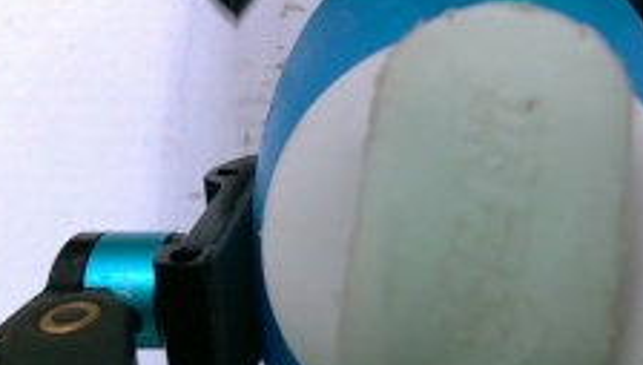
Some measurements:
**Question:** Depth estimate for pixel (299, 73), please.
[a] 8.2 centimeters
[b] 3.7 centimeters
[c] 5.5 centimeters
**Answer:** a

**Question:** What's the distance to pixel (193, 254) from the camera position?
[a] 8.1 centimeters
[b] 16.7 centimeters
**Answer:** a

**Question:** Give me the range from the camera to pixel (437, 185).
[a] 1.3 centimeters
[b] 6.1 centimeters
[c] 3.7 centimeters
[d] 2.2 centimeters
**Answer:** b

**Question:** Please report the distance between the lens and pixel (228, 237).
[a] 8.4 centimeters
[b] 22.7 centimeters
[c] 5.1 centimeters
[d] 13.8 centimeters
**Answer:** a

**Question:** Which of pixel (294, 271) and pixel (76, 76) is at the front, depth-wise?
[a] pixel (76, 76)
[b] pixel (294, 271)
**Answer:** b

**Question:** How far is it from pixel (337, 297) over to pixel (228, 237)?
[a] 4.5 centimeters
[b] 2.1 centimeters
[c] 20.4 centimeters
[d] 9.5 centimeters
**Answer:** b

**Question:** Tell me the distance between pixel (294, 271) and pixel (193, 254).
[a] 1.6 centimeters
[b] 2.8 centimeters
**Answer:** a

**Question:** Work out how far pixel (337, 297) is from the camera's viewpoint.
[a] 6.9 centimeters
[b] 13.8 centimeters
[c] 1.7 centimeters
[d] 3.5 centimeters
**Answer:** a

